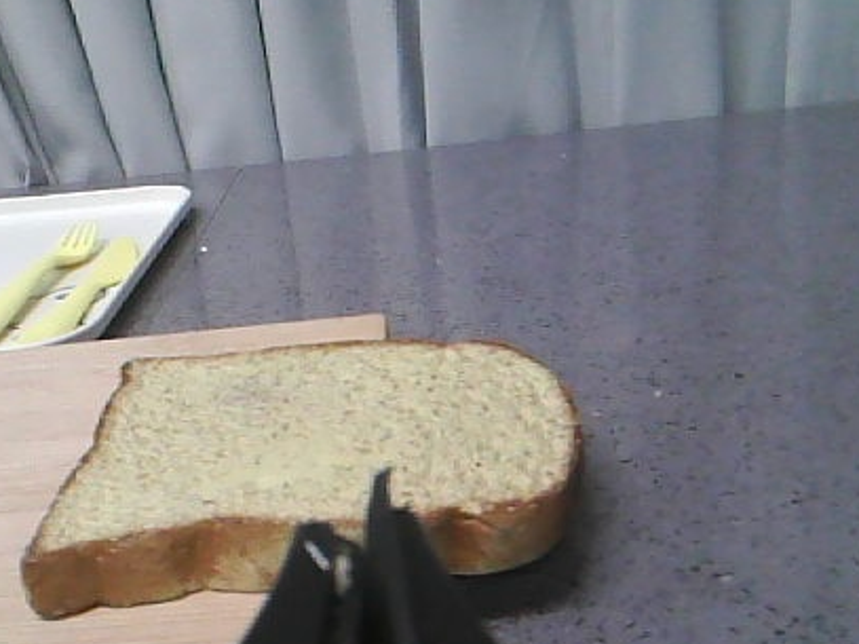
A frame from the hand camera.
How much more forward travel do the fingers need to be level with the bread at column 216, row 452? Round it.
approx. 16 cm
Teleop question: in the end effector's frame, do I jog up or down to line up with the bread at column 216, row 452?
down
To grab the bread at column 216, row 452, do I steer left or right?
left
